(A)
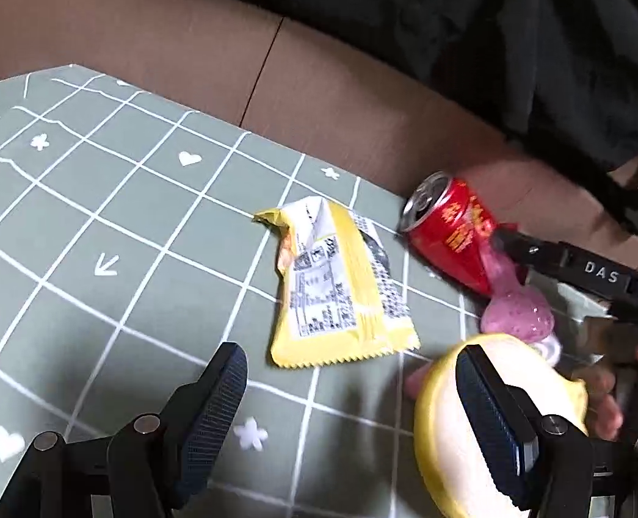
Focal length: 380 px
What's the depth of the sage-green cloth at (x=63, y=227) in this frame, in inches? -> 6.4 inches
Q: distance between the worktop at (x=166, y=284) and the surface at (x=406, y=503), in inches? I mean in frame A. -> 6.1 inches
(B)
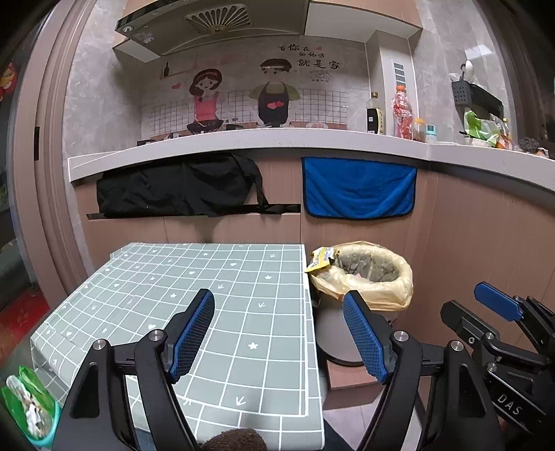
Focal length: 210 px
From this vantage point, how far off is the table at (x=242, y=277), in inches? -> 18.9 inches
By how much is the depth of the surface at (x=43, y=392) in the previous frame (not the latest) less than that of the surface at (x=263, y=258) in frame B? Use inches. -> 17.6 inches
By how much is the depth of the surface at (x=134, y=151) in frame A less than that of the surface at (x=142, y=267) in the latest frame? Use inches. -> 11.6 inches
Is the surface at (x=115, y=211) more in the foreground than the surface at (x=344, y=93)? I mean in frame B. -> yes
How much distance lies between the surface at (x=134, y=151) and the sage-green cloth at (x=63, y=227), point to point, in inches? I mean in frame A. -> 3.0 inches
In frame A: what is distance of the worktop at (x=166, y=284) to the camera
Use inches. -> 6.8 inches
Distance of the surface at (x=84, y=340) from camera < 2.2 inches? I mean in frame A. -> no
